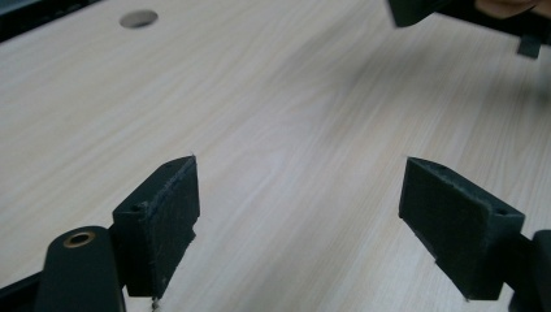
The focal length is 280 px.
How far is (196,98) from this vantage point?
28.2 centimetres

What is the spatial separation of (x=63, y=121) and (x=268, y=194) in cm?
20.9

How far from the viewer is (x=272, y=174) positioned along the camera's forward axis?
22.9cm

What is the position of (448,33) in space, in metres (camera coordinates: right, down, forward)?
(0.221, -0.157, 0.356)

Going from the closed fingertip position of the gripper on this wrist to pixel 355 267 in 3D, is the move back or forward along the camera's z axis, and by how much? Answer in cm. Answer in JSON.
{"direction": "forward", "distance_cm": 7.3}

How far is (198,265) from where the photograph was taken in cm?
18.7

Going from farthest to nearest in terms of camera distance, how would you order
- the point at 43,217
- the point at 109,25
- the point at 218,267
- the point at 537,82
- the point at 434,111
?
1. the point at 109,25
2. the point at 537,82
3. the point at 434,111
4. the point at 43,217
5. the point at 218,267

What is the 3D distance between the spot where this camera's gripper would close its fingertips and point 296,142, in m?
0.137

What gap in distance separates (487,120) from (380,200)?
0.149 meters

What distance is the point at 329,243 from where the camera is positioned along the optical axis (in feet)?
0.642

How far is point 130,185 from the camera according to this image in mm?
223

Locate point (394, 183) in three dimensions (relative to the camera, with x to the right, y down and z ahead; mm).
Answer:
(94, 22, 224)

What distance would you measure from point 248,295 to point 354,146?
0.147 m

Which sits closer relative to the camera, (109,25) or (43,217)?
(43,217)

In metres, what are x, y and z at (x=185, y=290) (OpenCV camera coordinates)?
(-0.057, 0.085, 0.178)

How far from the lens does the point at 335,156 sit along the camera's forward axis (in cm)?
24.0

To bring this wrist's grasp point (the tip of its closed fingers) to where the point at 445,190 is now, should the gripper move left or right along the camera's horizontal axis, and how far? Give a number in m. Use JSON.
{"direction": "right", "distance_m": 0.038}

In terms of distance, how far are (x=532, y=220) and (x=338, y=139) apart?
153 mm

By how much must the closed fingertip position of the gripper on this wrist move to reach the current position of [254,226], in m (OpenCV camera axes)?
(-0.025, 0.043, 0.089)

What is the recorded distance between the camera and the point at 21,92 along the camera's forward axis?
28.7 centimetres

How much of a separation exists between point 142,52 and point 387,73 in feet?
0.925

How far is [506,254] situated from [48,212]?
0.267 m

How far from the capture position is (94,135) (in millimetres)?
253

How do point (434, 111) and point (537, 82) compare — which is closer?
point (434, 111)

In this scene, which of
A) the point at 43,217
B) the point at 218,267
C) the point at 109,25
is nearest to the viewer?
the point at 218,267

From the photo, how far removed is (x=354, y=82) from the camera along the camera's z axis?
0.978 feet
